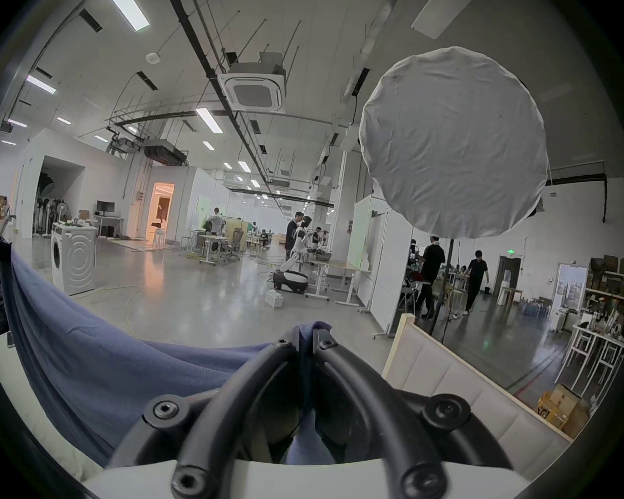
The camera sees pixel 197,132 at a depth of 5.55 metres.
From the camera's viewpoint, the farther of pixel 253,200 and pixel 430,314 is pixel 253,200.
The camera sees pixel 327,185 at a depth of 6.83 metres.
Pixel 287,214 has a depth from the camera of 7.33 metres.
